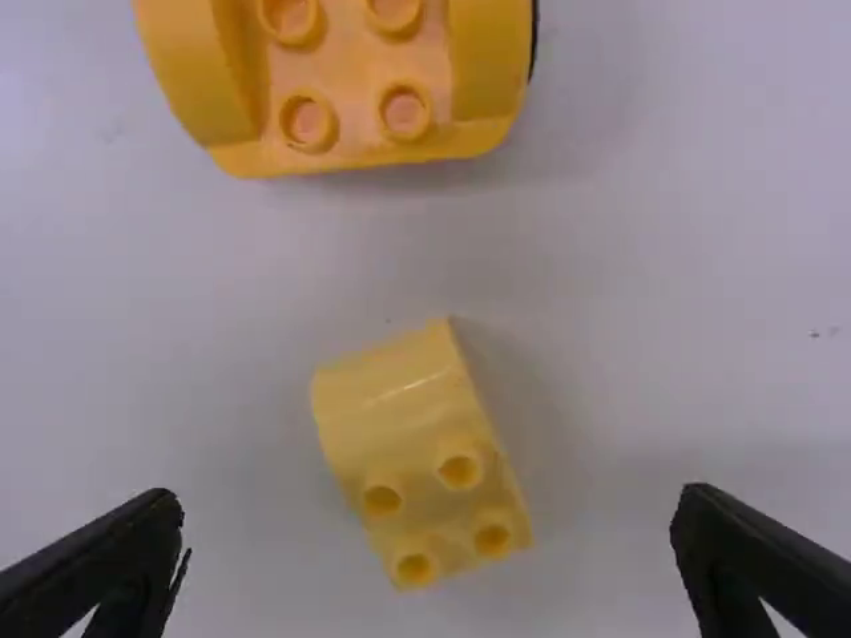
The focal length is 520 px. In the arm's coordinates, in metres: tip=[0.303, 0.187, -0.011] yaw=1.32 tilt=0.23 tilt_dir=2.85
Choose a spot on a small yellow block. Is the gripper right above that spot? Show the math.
Small yellow block: pixel (426, 460)
Where the gripper would land: (430, 506)
Gap right in the picture: about 0.000 m
Gap up in the picture: about 0.009 m
Picture right, in the arm's axes = (cos(yaw), sin(yaw)) = (cos(1.32), sin(1.32)) = (0.248, 0.969)
Picture up, in the arm's axes = (-sin(yaw), cos(yaw)) = (-0.969, 0.248)
Move = gap right * picture right + gap up * picture up = 0.000 * (0.248, 0.969) + 0.009 * (-0.969, 0.248) = (-0.009, 0.002) m
New position = tip + move = (0.303, 0.187) + (-0.009, 0.002) = (0.294, 0.189) m
Distance to move = sqrt((-0.009)^2 + 0.002^2) = 0.009 m
Lined up (within 0.02 m)? 0.009 < 0.02, so yes
